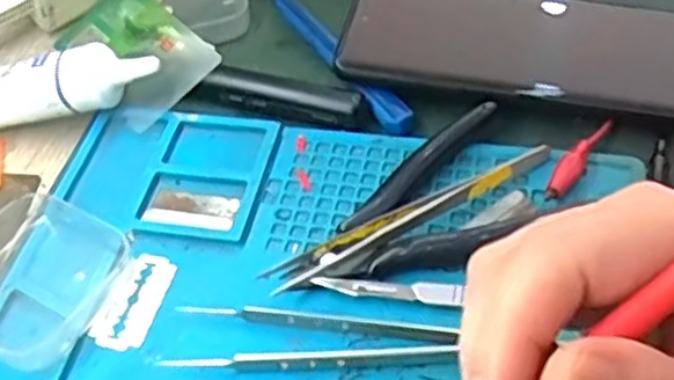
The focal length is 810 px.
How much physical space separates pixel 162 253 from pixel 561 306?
0.627ft

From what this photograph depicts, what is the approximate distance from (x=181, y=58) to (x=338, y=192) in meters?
0.11

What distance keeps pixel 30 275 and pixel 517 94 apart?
0.719ft

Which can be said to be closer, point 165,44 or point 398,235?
point 398,235

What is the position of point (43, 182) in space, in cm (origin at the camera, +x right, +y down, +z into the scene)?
(-13.4, -0.3, 36.8)

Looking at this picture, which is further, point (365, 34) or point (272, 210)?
point (365, 34)

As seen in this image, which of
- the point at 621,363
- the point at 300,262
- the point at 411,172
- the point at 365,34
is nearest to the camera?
the point at 621,363

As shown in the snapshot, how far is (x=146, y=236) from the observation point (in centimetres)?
33.4

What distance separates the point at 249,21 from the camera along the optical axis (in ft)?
1.40

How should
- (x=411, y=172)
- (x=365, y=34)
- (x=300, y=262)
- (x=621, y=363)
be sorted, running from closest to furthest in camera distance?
1. (x=621, y=363)
2. (x=300, y=262)
3. (x=411, y=172)
4. (x=365, y=34)

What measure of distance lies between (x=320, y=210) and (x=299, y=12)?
0.430ft

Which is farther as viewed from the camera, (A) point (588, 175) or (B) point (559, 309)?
(A) point (588, 175)

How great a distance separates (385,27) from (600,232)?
22.3 centimetres

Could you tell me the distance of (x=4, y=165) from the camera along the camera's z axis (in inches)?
14.75

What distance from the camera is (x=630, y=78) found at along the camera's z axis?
35.7cm

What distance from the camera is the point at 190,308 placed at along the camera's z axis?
0.31 meters

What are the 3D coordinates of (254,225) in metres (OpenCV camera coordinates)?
(-0.035, 0.015, 0.338)

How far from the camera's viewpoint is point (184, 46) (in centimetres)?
39.0

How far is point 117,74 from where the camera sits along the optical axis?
368mm

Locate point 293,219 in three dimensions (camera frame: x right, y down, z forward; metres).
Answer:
(-0.018, 0.012, 0.337)

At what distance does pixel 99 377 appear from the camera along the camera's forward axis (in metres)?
0.29

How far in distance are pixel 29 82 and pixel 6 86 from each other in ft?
0.04

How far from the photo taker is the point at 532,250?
0.19m
